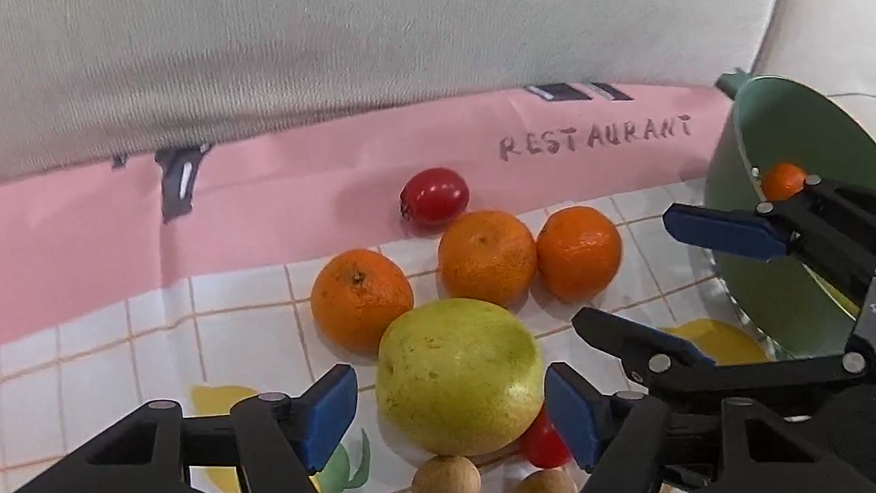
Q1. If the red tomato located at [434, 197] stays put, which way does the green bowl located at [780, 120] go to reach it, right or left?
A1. left

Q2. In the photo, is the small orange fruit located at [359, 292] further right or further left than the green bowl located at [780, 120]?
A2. left

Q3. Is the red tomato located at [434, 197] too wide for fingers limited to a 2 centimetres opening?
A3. Yes

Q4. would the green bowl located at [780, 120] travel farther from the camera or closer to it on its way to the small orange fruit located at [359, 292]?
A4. closer

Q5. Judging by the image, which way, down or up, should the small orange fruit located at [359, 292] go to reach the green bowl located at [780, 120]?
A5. up

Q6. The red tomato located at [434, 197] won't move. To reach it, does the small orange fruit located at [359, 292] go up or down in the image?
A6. up

